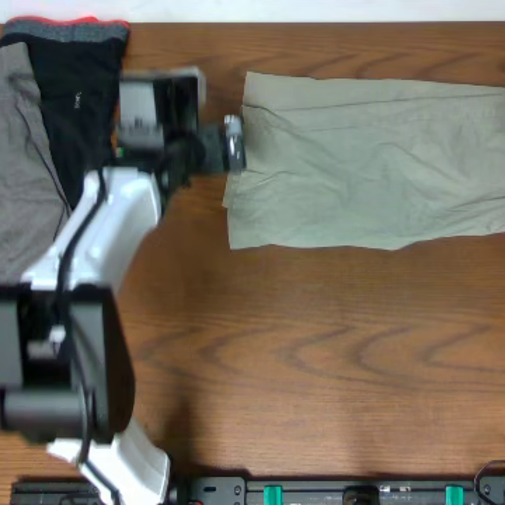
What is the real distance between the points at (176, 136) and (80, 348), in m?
0.356
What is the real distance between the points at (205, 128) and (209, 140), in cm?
1.6
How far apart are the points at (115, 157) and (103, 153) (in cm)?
1.7
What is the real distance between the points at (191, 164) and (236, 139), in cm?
7.3
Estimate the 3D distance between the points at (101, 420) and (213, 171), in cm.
40.7
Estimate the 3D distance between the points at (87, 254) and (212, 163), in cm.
32.1
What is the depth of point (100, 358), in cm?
45.8
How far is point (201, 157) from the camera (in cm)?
79.2
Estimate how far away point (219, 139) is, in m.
0.790
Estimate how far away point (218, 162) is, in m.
0.800
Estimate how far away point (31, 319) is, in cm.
49.2
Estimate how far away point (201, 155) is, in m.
0.789
